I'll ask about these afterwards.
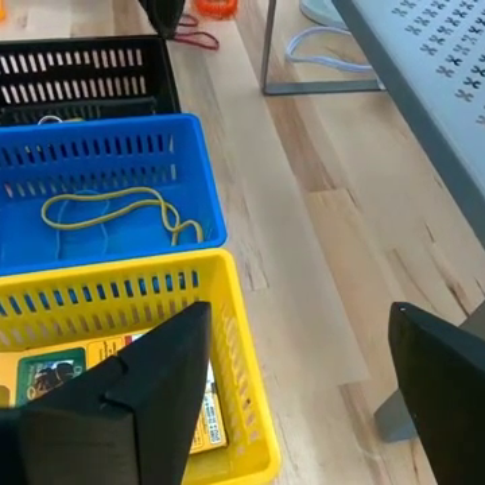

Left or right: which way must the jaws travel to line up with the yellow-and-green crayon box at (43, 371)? left
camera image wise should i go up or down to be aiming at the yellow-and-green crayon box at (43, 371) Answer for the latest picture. down
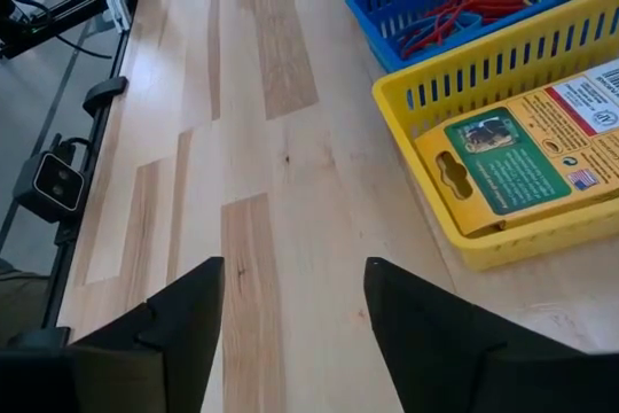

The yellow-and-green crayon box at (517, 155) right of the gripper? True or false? true
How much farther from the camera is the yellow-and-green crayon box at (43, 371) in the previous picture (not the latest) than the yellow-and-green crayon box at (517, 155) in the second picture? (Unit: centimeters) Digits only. 3.6
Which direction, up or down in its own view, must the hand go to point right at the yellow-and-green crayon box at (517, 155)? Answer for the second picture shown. up
